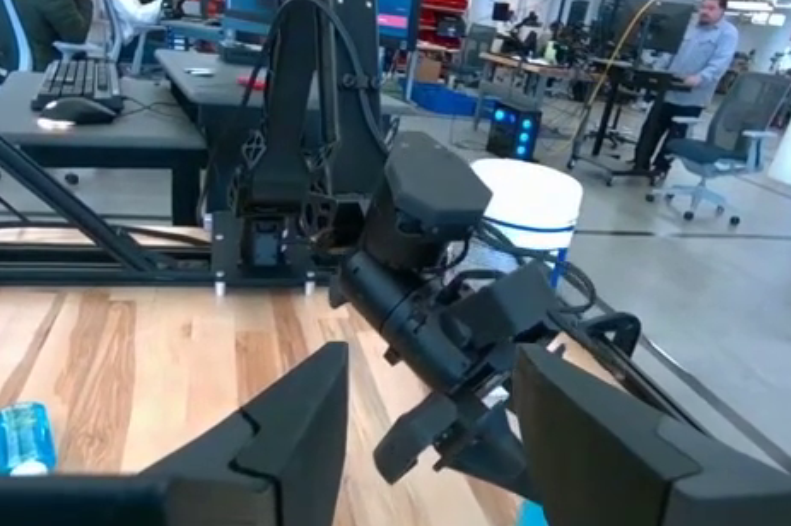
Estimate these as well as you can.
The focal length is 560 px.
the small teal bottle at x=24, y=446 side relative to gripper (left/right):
left
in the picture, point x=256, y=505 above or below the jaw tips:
below
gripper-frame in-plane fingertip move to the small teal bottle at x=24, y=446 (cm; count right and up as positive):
(-26.2, -19.9)
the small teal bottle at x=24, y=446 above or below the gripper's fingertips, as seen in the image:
below
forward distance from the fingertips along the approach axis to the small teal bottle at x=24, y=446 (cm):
22.5
